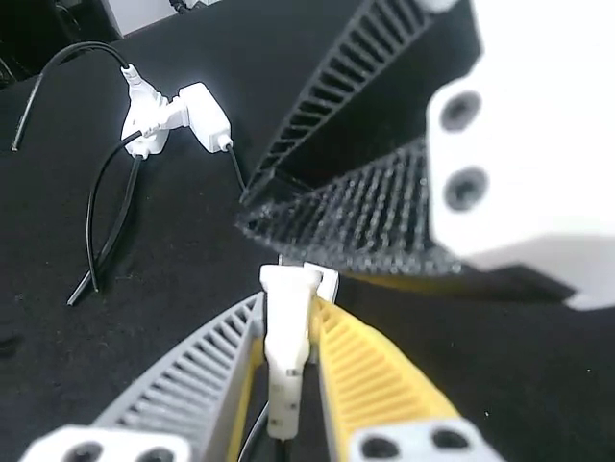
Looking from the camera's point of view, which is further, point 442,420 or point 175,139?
point 175,139

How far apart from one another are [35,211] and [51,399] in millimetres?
176

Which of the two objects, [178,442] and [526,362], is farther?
[526,362]

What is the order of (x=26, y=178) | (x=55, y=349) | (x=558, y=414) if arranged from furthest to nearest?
(x=26, y=178) > (x=55, y=349) > (x=558, y=414)

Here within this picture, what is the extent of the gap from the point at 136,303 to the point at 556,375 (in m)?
0.27

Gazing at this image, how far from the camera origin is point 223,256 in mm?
325

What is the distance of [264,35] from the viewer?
0.55m

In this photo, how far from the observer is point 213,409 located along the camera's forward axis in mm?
84

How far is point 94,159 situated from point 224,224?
161 millimetres

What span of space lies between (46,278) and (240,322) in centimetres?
27.2

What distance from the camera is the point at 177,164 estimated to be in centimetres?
39.9

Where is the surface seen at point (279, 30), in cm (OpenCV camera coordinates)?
(-2.3, -24.8, 55.8)

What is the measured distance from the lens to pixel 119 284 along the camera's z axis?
0.32 meters

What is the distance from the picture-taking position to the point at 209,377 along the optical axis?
0.301ft

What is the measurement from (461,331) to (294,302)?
0.19 meters

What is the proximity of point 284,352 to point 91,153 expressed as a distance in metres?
0.37

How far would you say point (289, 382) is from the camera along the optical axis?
0.12 meters

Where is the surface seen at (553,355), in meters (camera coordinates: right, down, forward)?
(0.153, 0.077, 0.261)

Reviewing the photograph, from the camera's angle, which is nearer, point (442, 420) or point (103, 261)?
point (442, 420)

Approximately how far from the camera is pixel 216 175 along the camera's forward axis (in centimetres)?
38.4

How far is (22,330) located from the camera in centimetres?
29.7

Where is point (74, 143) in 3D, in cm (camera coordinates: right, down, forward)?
(-21.8, -8.0, 43.1)

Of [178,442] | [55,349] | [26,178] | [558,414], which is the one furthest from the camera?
[26,178]
